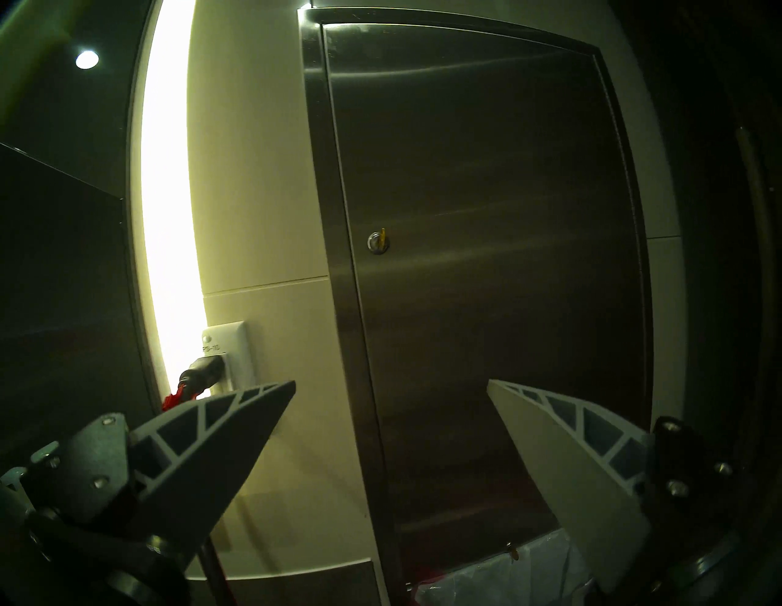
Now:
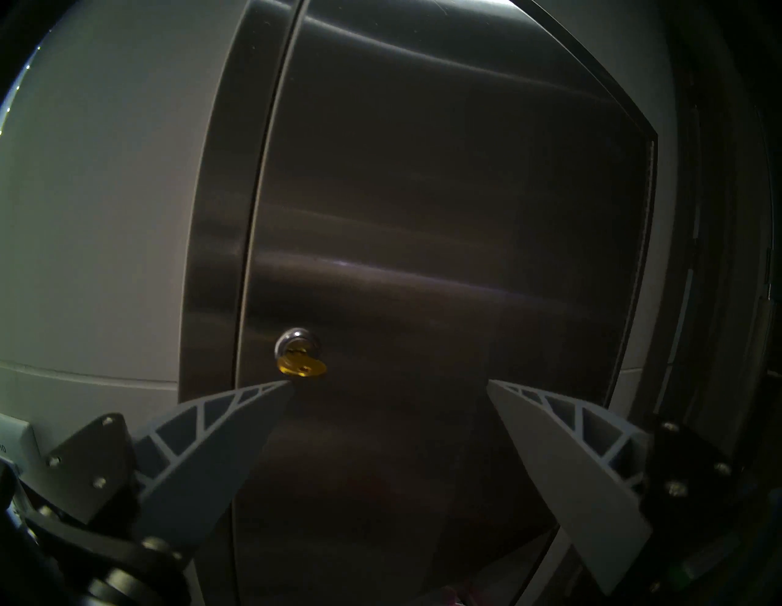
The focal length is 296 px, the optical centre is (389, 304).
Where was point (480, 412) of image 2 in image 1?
[510, 273]
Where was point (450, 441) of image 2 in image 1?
[494, 295]
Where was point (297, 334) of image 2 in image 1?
[377, 236]
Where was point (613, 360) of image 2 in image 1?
[631, 227]
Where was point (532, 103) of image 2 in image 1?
[470, 76]
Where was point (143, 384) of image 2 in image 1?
[311, 280]
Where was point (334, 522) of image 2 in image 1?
[429, 356]
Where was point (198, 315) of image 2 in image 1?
[330, 237]
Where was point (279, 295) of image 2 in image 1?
[364, 220]
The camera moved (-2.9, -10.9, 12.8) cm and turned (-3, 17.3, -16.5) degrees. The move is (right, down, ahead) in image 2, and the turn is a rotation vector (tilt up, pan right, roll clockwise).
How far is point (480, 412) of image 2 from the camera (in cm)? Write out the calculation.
Same point in image 1: (510, 273)
Lens distortion: small
Corrected for the turn = (510, 273) rotated by (3, -17.3, 16.5) degrees = (422, 281)
Disparity in y = 281 − 412 = -131 px
Pixels from centre = 281 − 304 = -23 px
Depth = (focal length × move down − pixels from centre × move ahead) ÷ disparity = (296 × (-10.9) − (-23) × 12.8) ÷ (-131) = (-3226.4 − (-294.4)) ÷ (-131) = -2932 ÷ (-131) = 22.4 cm
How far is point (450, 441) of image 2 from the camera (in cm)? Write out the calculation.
Same point in image 1: (494, 295)
Lens distortion: small
Corrected for the turn = (494, 295) rotated by (3, -17.3, 16.5) degrees = (402, 297)
Disparity in y = 297 − 441 = -144 px
Pixels from centre = 297 − 304 = -7 px
Depth = (focal length × move down − pixels from centre × move ahead) ÷ disparity = (296 × (-10.9) − (-7) × 12.8) ÷ (-144) = (-3226.4 − (-89.6)) ÷ (-144) = -3136.8 ÷ (-144) = 21.8 cm
